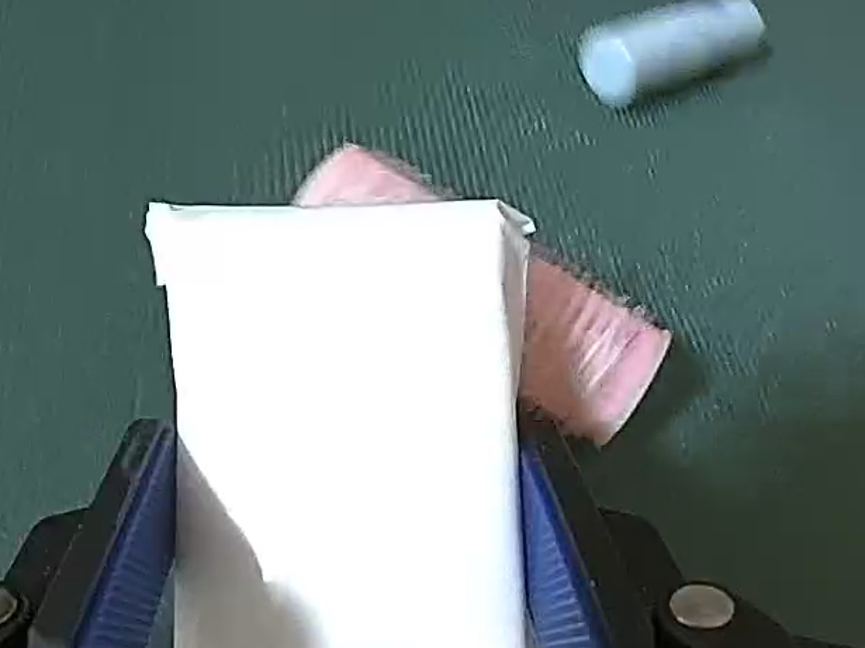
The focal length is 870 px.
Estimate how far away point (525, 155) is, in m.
0.207
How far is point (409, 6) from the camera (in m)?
0.235
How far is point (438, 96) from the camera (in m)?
0.214
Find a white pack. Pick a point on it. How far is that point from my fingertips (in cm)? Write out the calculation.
Where the fingertips would meet: pixel (342, 442), depth ≈ 13.1 cm
White pack: pixel (345, 440), depth ≈ 11.3 cm
Forward = object depth − fingertip depth = 11.3 − 13.1 = -1.8 cm
Right of the fingertips ≈ 0.0 cm
Down from the fingertips ≈ -0.5 cm
Distance = √(forward² + right² + down²) = √((-1.8)² + 0.0² + (-0.5)²) = 1.9 cm
